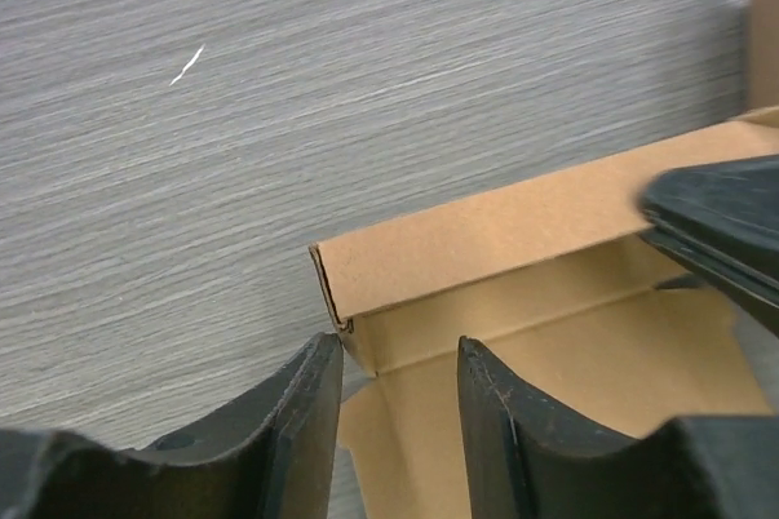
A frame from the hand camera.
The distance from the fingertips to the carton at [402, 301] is 2.5cm.
